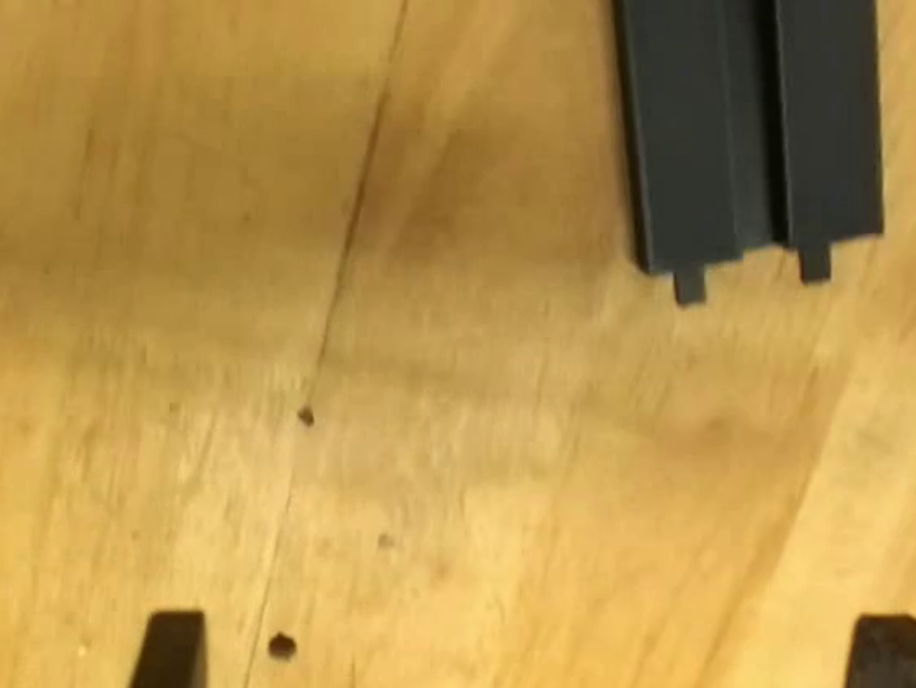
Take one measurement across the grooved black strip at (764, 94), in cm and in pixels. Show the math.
Physical size: about 6.8 cm
Edges: (621, 100), (878, 91)
Size in pixels = sqrt((878 - 621)^2 + (100 - 91)^2) = 257 px
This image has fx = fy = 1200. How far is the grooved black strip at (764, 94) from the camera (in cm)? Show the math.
Depth = focal length * physical size / size in pixels = 1200 * 6.8 / 257 = 31.8 cm
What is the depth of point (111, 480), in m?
0.368
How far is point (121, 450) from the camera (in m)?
0.365
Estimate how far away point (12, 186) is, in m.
0.340
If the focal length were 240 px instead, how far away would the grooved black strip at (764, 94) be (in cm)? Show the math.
Depth = focal length * physical size / size in pixels = 240 * 6.8 / 257 = 6.4 cm
